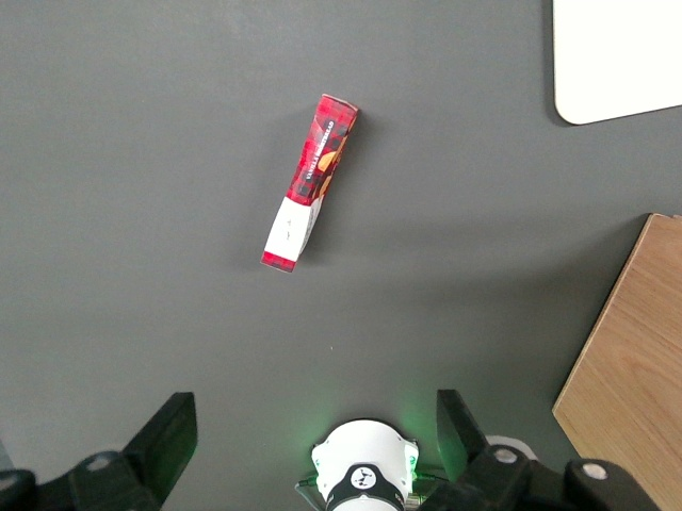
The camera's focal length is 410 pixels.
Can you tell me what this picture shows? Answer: A slim red and white package lies on a grey surface, with a wooden object at the right, a white object in the top right corner, and black gripper fingers and a white device at the bottom.
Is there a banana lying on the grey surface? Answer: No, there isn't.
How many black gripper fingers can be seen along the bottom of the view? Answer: There are two black gripper fingers.
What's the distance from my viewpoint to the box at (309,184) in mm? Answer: I'd say 486 mm.
